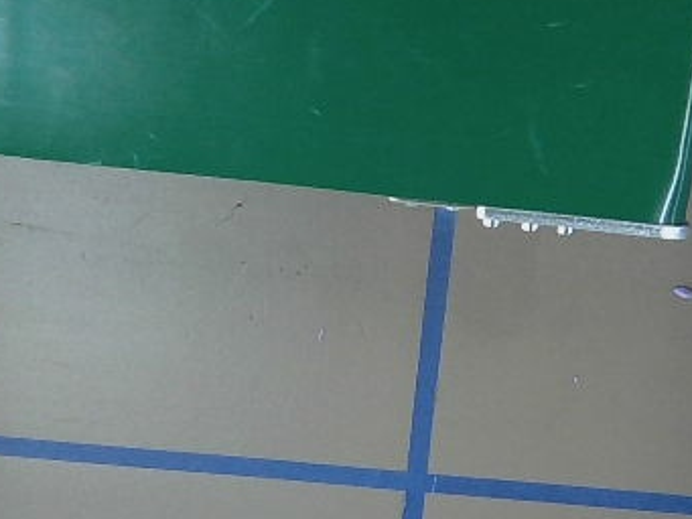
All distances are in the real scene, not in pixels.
est. distance the spot at pixel (260, 505) to the spot at pixel (242, 315): 4 inches
the spot at pixel (496, 351) distance from the spot at pixel (370, 501): 4 inches
the spot at pixel (242, 315) distance to camera: 17 inches
the spot at pixel (281, 374) z-depth: 18 inches
